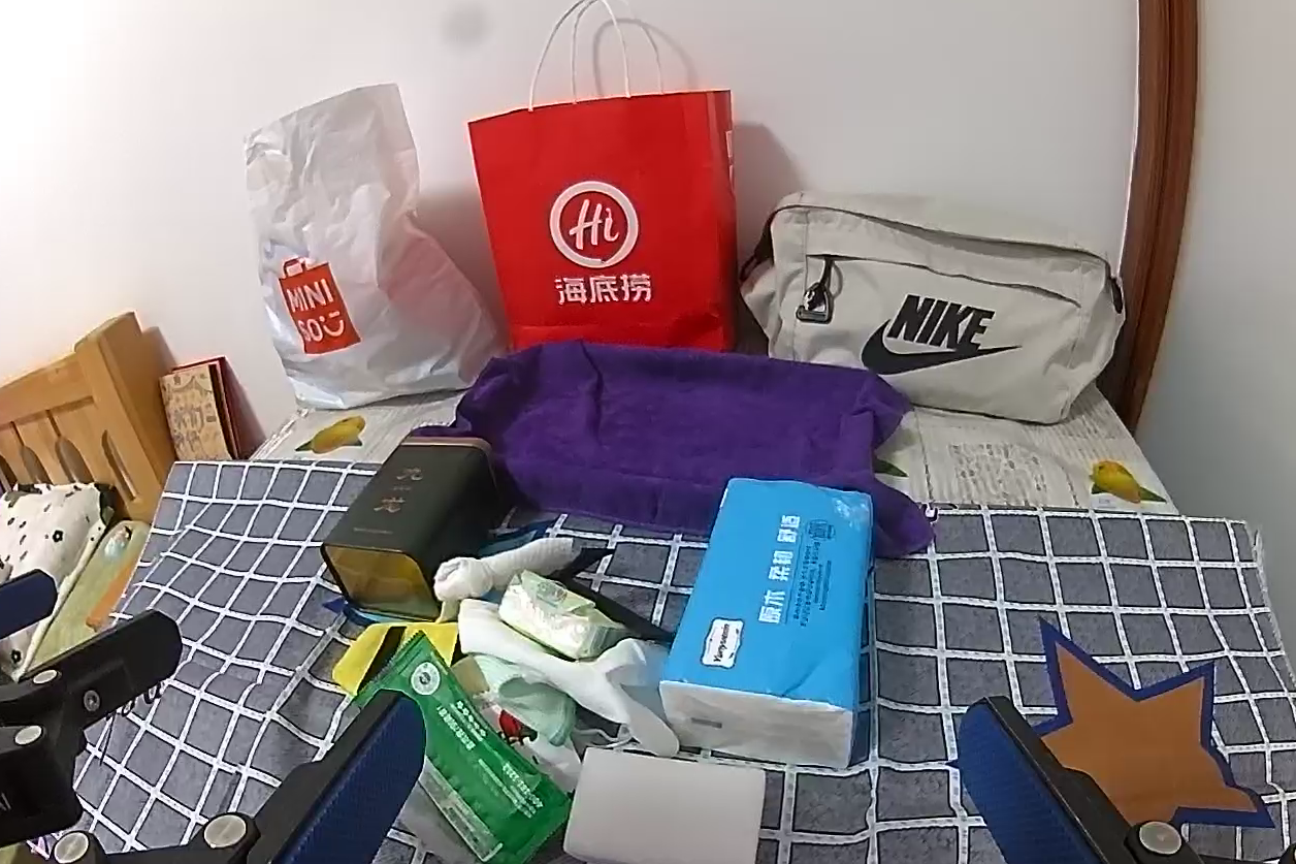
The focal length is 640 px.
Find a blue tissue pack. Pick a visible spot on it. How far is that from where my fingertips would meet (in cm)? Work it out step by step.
Where the fingertips would meet: at (696, 690), depth ≈ 12.9 cm
Blue tissue pack: at (760, 677), depth ≈ 27.0 cm
Forward = object depth - fingertip depth = 27.0 - 12.9 = 14.1 cm
Right of the fingertips ≈ 2.9 cm
Down from the fingertips ≈ 3.4 cm
Distance = √(forward² + right² + down²) = √(14.1² + 2.9² + 3.4²) = 14.8 cm
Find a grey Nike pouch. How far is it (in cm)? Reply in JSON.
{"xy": [973, 314], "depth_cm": 49.8}
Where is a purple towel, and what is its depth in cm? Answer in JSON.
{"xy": [606, 430], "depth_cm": 53.3}
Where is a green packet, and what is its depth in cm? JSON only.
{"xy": [485, 789], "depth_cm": 26.8}
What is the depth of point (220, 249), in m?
0.67
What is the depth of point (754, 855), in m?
0.23
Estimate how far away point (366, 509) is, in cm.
37.3
